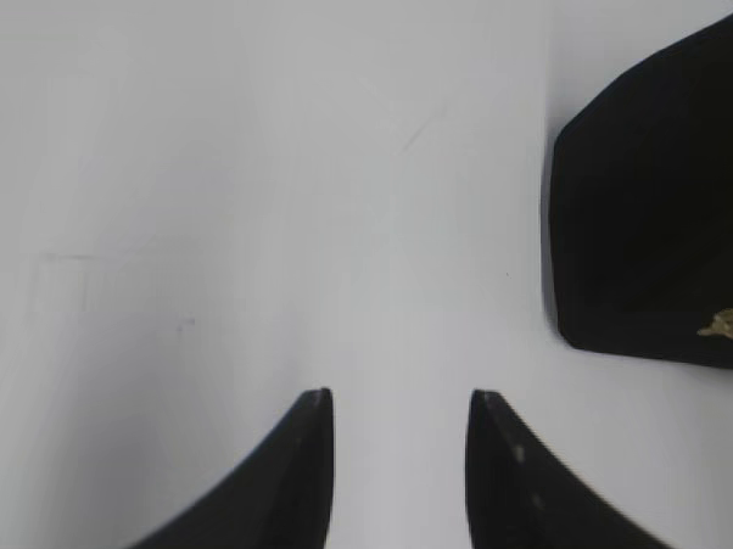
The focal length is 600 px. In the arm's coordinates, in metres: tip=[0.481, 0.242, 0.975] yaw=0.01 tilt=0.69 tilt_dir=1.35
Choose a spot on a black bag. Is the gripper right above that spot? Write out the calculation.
Black bag: pixel (671, 207)
Spot straight below the gripper: (330, 455)
Gap right in the picture ≈ 0.136 m
Gap up in the picture ≈ 0.104 m
Picture right, in the arm's axes = (cos(yaw), sin(yaw)) = (cos(0.01), sin(0.01)) = (1.000, 0.010)
Picture up, in the arm's axes = (-sin(yaw), cos(yaw)) = (-0.010, 1.000)
Move = gap right * picture right + gap up * picture up = 0.136 * (1.000, 0.010) + 0.104 * (-0.010, 1.000) = (0.135, 0.105) m
Target = tip + move = (0.481, 0.242) + (0.135, 0.105) = (0.616, 0.347) m
Distance to move = sqrt(0.135^2 + 0.105^2) = 0.171 m
Lined up (within 0.02 m)? 0.171 >= 0.02, so no
